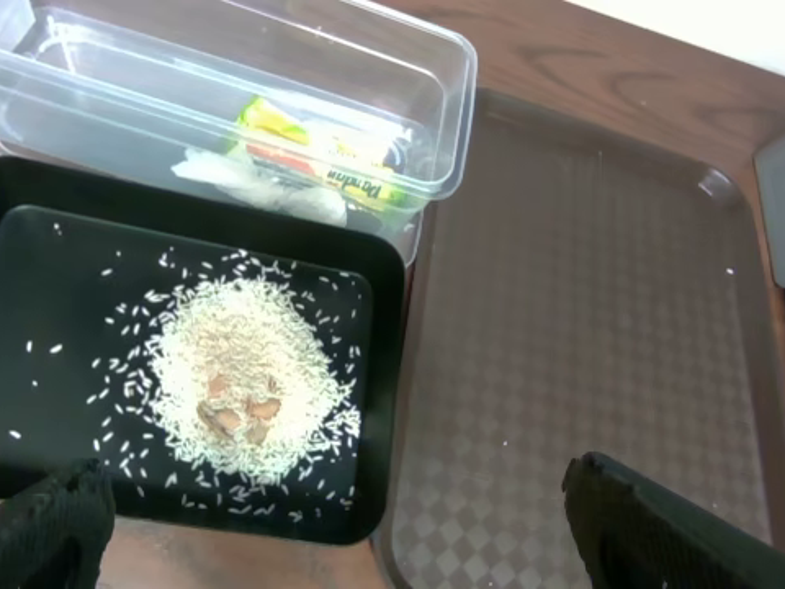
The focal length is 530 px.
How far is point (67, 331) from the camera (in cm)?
32.0
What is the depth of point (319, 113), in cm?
43.0
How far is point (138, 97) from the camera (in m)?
0.277
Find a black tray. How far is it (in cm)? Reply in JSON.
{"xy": [43, 223], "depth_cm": 34.3}
